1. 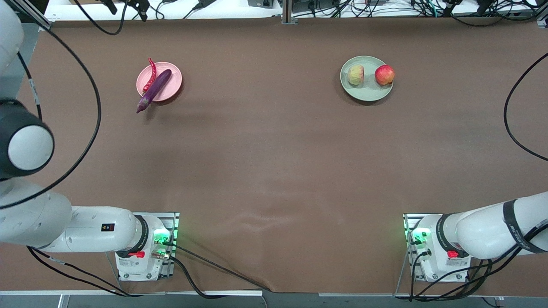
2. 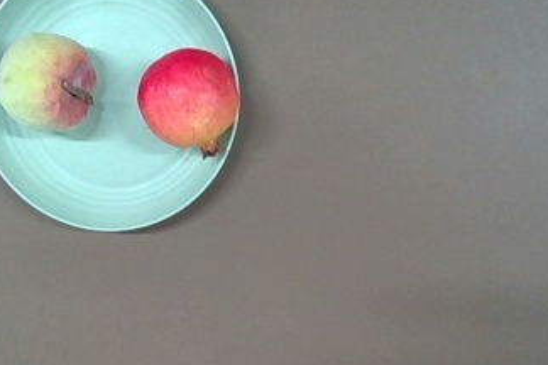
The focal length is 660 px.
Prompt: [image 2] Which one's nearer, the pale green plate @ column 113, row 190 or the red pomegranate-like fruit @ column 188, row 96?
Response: The red pomegranate-like fruit is in front.

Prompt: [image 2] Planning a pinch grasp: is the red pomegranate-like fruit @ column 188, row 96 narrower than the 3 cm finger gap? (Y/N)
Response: N

